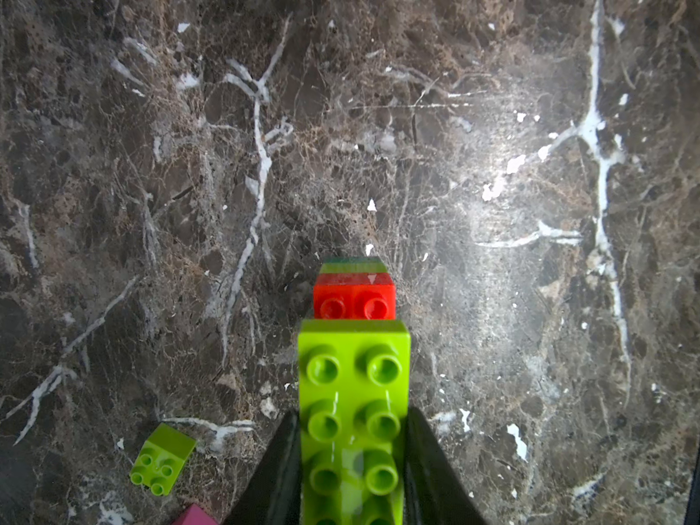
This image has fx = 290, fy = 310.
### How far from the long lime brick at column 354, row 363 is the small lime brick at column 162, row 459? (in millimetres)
218

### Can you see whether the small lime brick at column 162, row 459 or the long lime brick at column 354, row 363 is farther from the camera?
small lime brick

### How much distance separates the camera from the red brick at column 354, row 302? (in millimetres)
112

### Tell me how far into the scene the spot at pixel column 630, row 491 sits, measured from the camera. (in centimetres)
23.9

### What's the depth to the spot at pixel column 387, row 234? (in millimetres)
207

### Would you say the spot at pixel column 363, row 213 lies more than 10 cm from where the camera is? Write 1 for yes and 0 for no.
1

